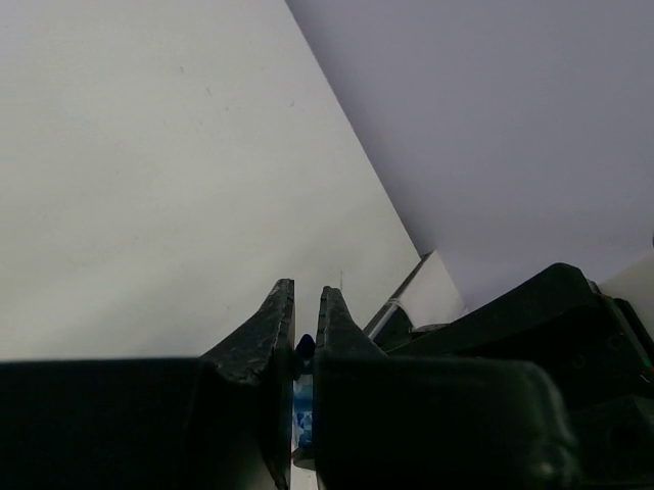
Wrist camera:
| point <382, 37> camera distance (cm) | 65.8 |
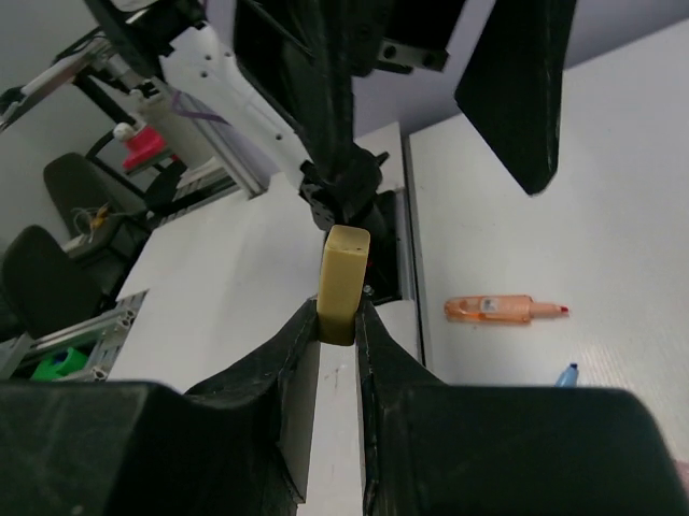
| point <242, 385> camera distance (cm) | 7.5 |
